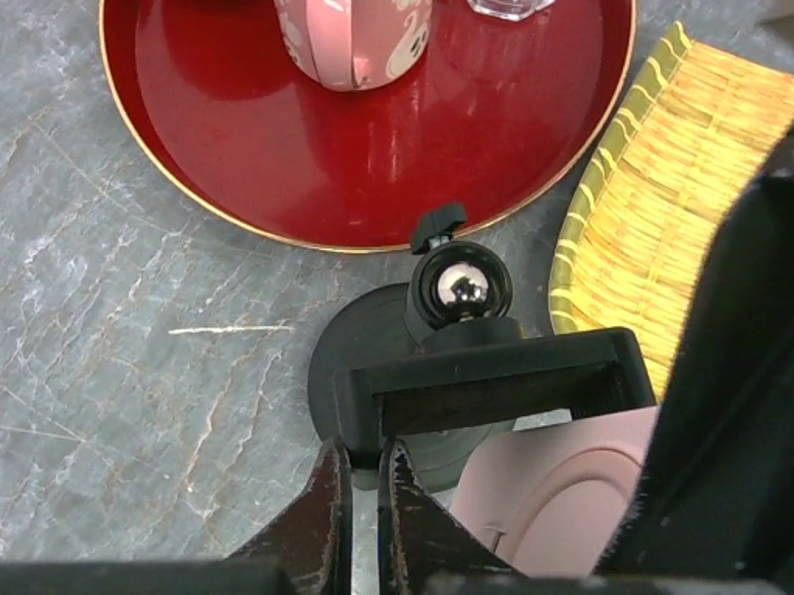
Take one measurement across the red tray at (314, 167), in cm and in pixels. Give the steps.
Physical size ≈ 25.7 cm
Opposite edges: (129, 125), (602, 125)
Size in pixels = 602 - 129 = 473 px
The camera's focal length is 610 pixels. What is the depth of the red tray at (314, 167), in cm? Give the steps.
Distance from the camera = focal length × physical size / size in pixels = 610 × 25.7 / 473 = 33.1 cm
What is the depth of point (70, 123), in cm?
36.0
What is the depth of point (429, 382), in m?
0.135
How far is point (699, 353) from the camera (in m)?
0.084
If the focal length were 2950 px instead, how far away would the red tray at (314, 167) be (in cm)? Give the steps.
Distance from the camera = focal length × physical size / size in pixels = 2950 × 25.7 / 473 = 160.3 cm
